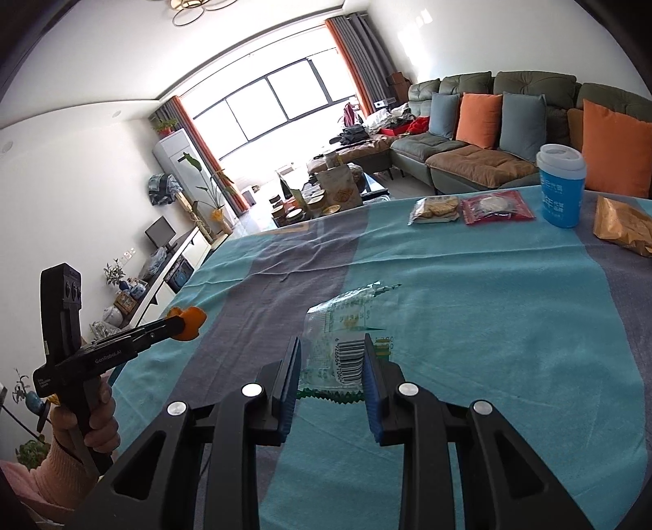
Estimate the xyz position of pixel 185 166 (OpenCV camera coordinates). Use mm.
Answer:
(-1942, -1577, 2735)

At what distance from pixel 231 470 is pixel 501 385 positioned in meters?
0.147

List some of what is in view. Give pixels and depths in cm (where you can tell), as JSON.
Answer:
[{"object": "orange bag", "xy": [624, 224]}, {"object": "wrapper", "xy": [346, 338], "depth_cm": 11.5}, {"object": "blue cup", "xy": [560, 192]}]

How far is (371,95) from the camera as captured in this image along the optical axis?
2.779 meters

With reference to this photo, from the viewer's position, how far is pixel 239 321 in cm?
27.4

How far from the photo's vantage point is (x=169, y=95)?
2.295 m

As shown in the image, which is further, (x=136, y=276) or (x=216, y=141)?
(x=216, y=141)

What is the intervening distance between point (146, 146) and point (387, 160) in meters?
3.224

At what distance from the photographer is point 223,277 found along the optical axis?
1.243 ft

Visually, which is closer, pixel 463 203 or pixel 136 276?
pixel 463 203

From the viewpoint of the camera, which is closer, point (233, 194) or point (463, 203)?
point (463, 203)

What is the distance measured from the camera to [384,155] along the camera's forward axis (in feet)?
6.930

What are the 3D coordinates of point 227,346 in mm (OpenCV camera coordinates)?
(-107, 69, 247)

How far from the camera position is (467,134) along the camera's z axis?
51.69 inches

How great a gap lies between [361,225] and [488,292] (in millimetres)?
191

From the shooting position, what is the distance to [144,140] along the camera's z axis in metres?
2.403

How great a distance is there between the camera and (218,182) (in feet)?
10.570

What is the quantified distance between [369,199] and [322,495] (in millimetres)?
1188
